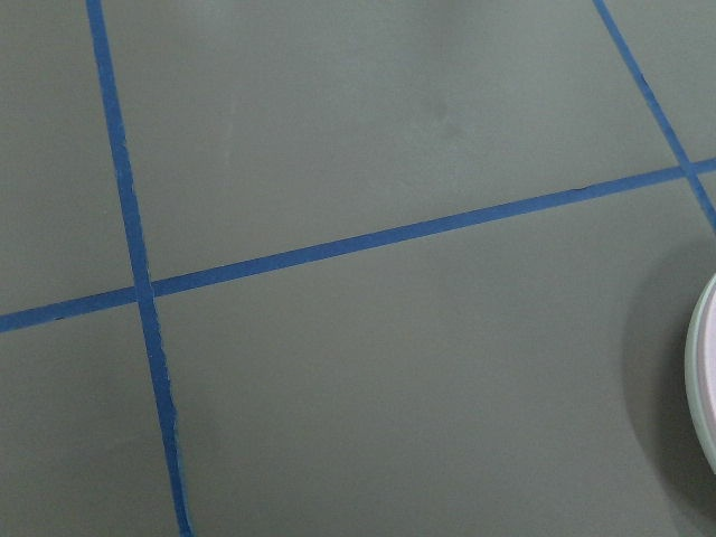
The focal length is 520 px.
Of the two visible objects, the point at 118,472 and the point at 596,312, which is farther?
the point at 596,312

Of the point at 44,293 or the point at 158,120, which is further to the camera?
the point at 158,120

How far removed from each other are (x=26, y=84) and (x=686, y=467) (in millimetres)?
491

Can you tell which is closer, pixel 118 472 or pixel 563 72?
pixel 118 472

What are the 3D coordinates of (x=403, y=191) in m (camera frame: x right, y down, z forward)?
(0.031, -0.055, 0.357)

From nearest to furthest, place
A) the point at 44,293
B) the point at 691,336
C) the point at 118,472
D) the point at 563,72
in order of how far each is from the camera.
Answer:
the point at 118,472 < the point at 44,293 < the point at 691,336 < the point at 563,72

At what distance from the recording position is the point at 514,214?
36.5cm

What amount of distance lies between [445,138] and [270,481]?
25.6cm

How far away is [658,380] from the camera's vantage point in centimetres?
34.1

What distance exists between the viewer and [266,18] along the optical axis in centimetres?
38.5

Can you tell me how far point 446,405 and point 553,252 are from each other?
13.2cm

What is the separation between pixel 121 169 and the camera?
332 mm

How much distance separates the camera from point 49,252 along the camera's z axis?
309 millimetres

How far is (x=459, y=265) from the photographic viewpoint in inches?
13.63

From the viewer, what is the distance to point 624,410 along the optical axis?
33.2 cm

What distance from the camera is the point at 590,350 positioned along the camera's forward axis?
1.119 feet

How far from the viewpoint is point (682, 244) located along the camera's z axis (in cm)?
37.8

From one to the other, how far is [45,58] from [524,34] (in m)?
0.35

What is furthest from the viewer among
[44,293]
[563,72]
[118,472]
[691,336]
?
[563,72]

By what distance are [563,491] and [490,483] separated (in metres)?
0.05

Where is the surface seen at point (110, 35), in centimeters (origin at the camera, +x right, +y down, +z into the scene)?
(-17.3, -16.5, 36.1)

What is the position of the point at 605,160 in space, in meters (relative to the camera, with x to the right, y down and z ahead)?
(0.186, -0.083, 0.390)

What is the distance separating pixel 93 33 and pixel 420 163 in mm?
244
